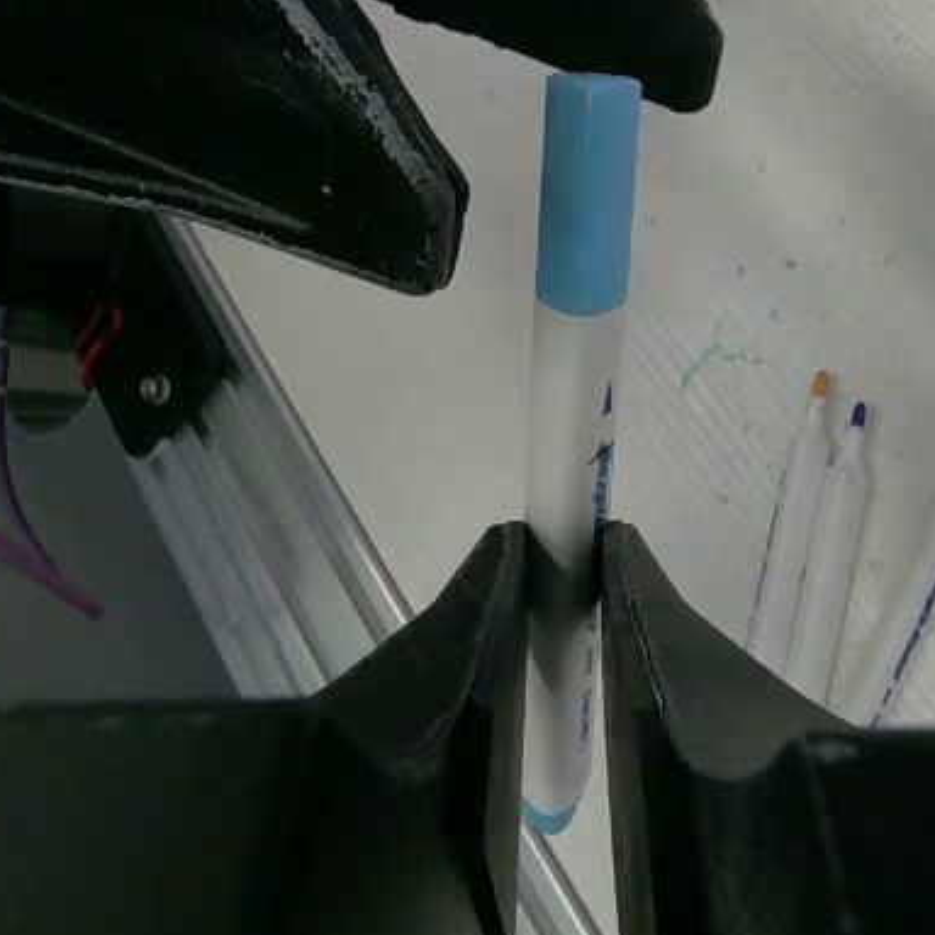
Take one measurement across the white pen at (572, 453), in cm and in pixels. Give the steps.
Actual size: about 1.2 cm
Endpoints: (528, 451), (610, 455)
Size in the image = sqrt((610 - 528)^2 + (455 - 451)^2) = 82 px
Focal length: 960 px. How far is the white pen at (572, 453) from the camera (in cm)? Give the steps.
Depth = focal length * actual size / size in the image = 960 * 1.2 / 82 = 14.0 cm
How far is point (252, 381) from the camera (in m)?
0.407
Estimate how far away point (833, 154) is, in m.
0.293
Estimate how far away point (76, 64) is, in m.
0.095
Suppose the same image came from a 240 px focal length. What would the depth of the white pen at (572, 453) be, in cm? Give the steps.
Depth = focal length * actual size / size in the image = 240 * 1.2 / 82 = 3.5 cm
